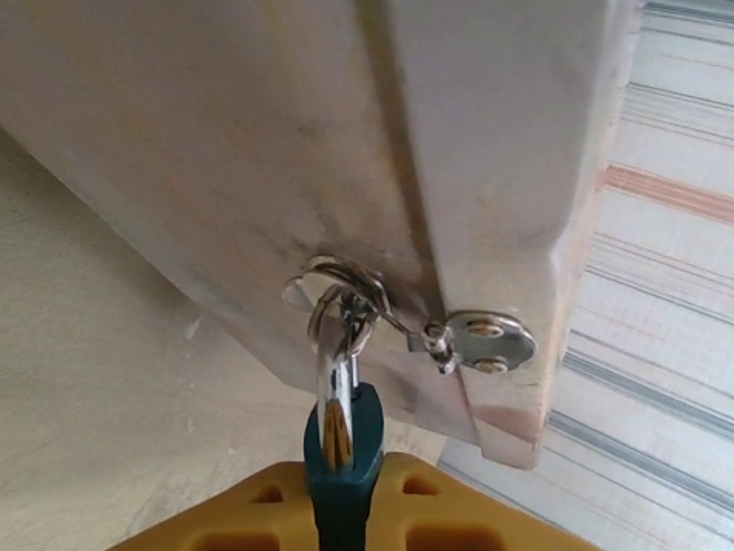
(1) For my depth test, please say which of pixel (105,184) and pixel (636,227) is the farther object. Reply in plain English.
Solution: Pixel (636,227) is more distant.
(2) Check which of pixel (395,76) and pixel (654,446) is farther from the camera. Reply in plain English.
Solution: Looks like pixel (654,446).
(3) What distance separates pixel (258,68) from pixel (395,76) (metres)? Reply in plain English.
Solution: Close to 0.015 meters.
